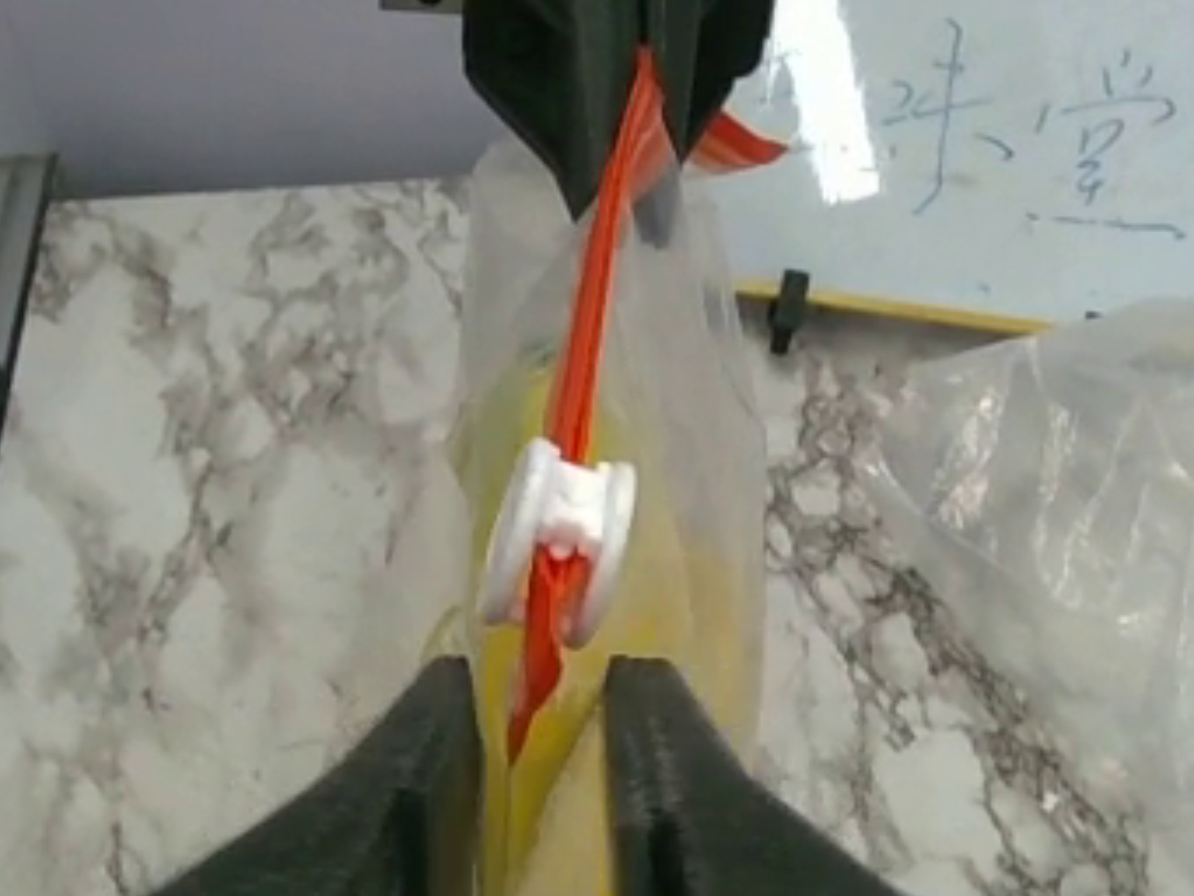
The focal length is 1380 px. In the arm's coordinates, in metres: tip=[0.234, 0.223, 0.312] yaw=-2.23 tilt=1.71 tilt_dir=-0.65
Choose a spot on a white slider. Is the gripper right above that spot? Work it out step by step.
White slider: pixel (565, 509)
Going straight down, the gripper lands at: (542, 676)
Gap right in the image ~ 0.001 m
Gap up in the image ~ 0.005 m
Image right, in the arm's axes = (cos(yaw), sin(yaw)) = (cos(-2.23), sin(-2.23)) = (-0.612, -0.790)
Image up, in the arm's axes = (-sin(yaw), cos(yaw)) = (0.790, -0.612)
Move = gap right * image right + gap up * image up = 0.001 * (-0.612, -0.790) + 0.005 * (0.790, -0.612) = (0.003, -0.004) m
Target = tip + move = (0.234, 0.223) + (0.003, -0.004) = (0.237, 0.219) m
Distance to move = sqrt(0.003**2 + (-0.004)**2) = 0.005 m
Lined up (within 0.02 m)? 0.005 < 0.02, so yes
